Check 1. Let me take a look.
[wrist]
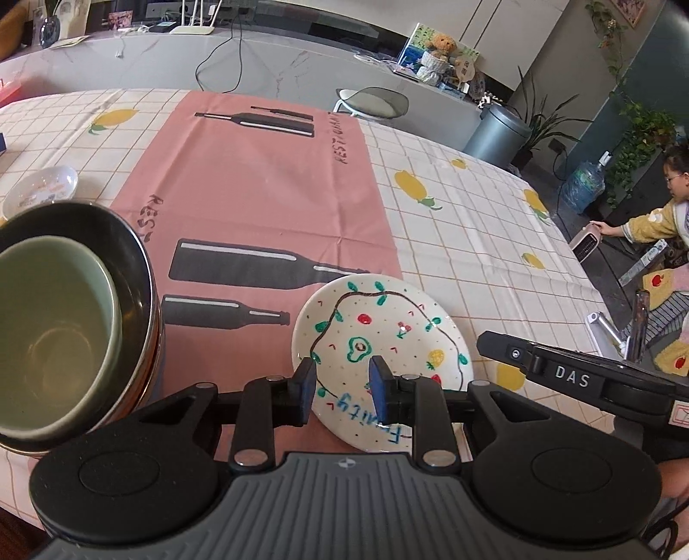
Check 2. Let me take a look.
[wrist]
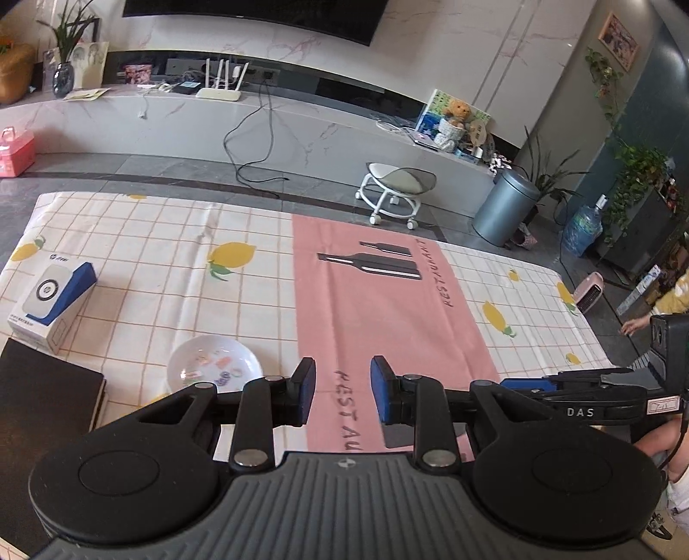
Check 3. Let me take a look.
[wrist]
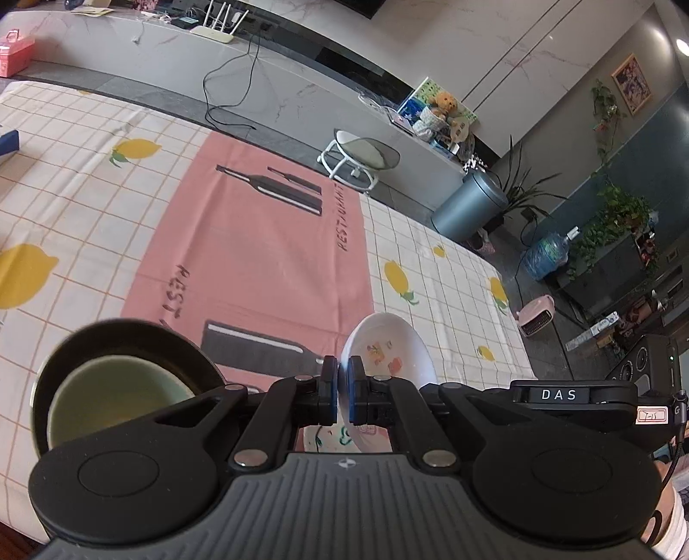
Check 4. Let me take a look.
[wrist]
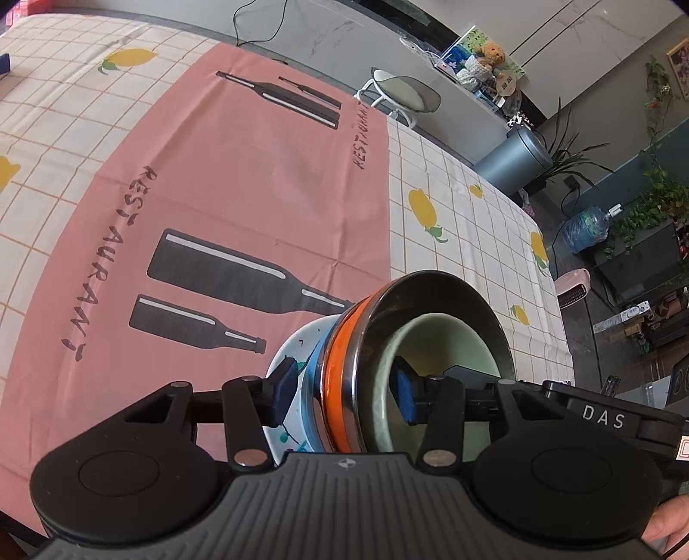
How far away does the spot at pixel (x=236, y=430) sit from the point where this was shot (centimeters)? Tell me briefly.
Roughly 7.1 centimeters.
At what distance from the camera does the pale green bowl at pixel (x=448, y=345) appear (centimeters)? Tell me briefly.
Roughly 16.6 centimeters from the viewpoint.
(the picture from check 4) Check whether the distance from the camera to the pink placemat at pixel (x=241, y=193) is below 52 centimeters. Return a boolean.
True
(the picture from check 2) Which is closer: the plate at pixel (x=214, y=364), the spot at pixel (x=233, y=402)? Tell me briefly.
The spot at pixel (x=233, y=402) sits closer.
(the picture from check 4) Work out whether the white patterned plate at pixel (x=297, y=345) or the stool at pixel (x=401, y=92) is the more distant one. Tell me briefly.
That's the stool.
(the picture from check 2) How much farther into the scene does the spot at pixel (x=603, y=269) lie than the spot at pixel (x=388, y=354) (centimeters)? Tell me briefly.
Around 181.2 centimeters deeper.
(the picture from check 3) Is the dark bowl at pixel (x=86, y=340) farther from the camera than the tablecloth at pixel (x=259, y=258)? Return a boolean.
False
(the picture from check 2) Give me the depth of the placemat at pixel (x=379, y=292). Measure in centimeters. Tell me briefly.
44.9 centimeters, roughly.
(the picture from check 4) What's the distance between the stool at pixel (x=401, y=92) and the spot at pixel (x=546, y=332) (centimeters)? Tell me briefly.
approx 99.3 centimeters
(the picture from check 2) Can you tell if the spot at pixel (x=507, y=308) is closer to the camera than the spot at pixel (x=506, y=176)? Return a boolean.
True
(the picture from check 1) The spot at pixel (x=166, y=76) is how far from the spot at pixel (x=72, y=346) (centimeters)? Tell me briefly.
About 147.5 centimeters apart.
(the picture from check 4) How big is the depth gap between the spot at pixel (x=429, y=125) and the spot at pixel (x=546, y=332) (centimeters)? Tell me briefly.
91.6 centimeters, approximately.
